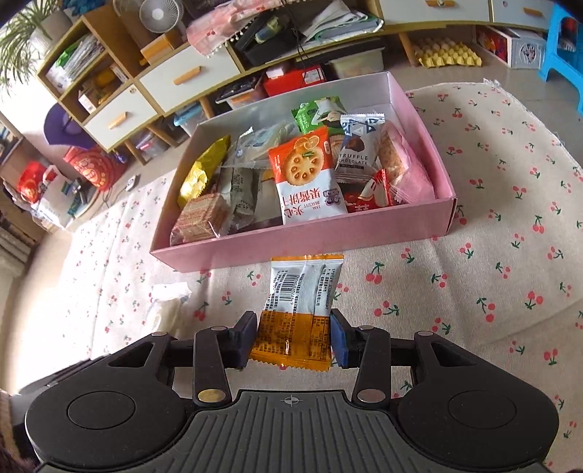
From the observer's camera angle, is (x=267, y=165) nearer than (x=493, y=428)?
No

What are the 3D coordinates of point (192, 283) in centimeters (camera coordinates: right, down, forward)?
(-9.7, 3.1, 25.2)

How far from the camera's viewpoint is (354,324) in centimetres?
18.5

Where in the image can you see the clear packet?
(164, 309)

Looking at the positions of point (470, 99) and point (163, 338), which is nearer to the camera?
point (163, 338)

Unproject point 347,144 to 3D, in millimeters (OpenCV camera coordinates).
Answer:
(44, -85, 203)

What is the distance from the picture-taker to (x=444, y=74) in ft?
2.479

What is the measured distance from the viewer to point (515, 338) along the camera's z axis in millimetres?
133

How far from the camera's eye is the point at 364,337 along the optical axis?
9.1cm

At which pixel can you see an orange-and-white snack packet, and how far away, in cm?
(302, 291), 13.6 cm

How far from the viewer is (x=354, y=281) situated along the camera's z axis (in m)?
0.199

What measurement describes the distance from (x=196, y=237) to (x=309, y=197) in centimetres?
9.6

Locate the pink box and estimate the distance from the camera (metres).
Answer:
[309,237], 0.197 metres

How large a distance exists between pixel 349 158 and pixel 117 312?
30.5cm

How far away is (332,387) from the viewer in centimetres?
16.7

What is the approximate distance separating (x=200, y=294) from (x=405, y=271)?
179mm

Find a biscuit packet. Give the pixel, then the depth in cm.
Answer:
(306, 175), 19.2 cm

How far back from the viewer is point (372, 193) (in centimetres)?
19.2

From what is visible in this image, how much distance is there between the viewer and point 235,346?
0.299 ft

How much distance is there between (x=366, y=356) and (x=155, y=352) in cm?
6.5

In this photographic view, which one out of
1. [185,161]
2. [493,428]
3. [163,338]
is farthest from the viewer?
[185,161]
